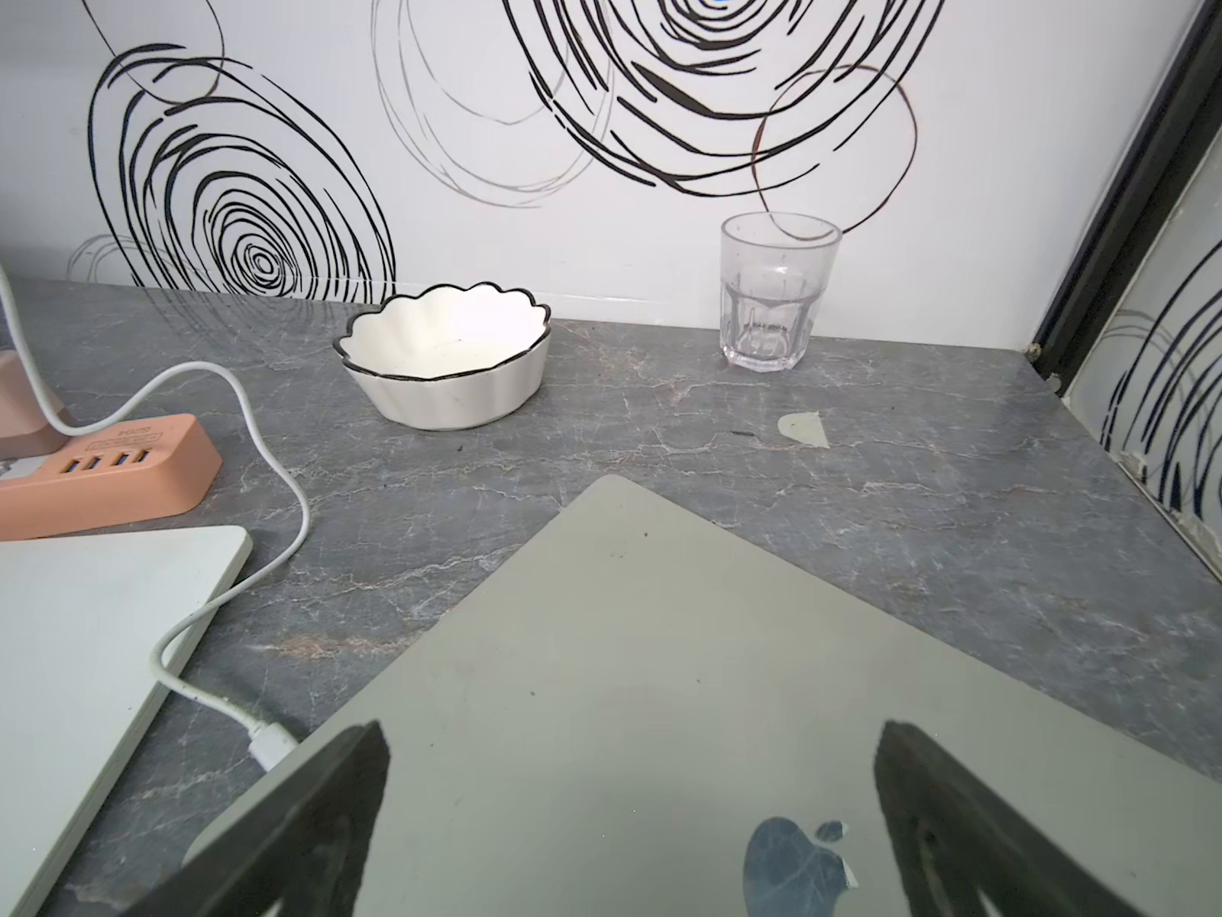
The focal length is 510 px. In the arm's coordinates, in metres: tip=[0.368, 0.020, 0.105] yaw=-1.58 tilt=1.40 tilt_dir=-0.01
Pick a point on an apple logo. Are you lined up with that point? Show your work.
Apple logo: at (797, 876)
Where the gripper would land if lowered vertically: (641, 905)
Error right in the picture ≈ 0.045 m
Error up in the picture ≈ 0.006 m
Picture right, in the arm's axes = (cos(yaw), sin(yaw)) = (cos(-1.58), sin(-1.58)) = (-0.009, -1.000)
Picture up, in the arm's axes = (-sin(yaw), cos(yaw)) = (1.000, -0.009)
Move = error right × picture right + error up × picture up = 0.045 × (-0.009, -1.000) + 0.006 × (1.000, -0.009) = (0.006, -0.045) m
Goal = tip + move = (0.368, 0.020) + (0.006, -0.045) = (0.374, -0.025) m
Length of the move = √(0.006² + (-0.045)²) = 0.045 m
Lined up (within 0.02 m)? 0.045 ≥ 0.02, so no
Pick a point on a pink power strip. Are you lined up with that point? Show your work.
Pink power strip: at (136, 472)
Where the gripper would land if lowered vertically: (641, 905)
Error right in the picture ≈ -0.254 m
Error up in the picture ≈ 0.157 m
Picture right, in the arm's axes = (cos(yaw), sin(yaw)) = (cos(-1.58), sin(-1.58)) = (-0.009, -1.000)
Picture up, in the arm's axes = (-sin(yaw), cos(yaw)) = (1.000, -0.009)
Move = error right × picture right + error up × picture up = -0.254 × (-0.009, -1.000) + 0.157 × (1.000, -0.009) = (0.159, 0.253) m
Goal = tip + move = (0.368, 0.020) + (0.159, 0.253) = (0.527, 0.273) m
Length of the move = √(0.159² + 0.253²) = 0.299 m
Lined up (within 0.02 m)? 0.299 ≥ 0.02, so no
